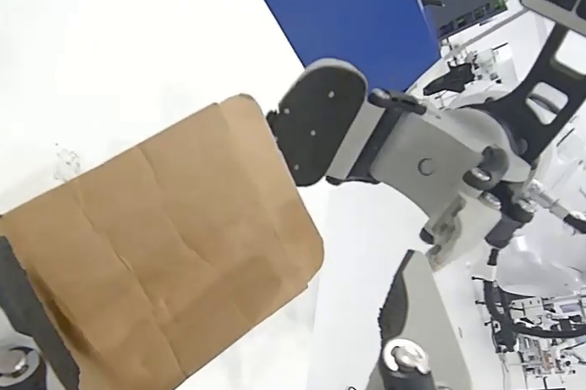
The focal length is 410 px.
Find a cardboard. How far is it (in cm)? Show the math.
Location: (166, 251)
Edge pixels: (79, 176), (186, 377)
Size in the image = sqrt((186 - 79)**2 + (377 - 176)**2) = 228 px
Real size ~ 7.7 cm
Distance from the camera = focal length * real size / size in the image = 410 * 7.7 / 228 = 13.8 cm
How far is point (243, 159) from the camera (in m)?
0.155
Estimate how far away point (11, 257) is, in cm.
9.6
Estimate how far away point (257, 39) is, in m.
0.469
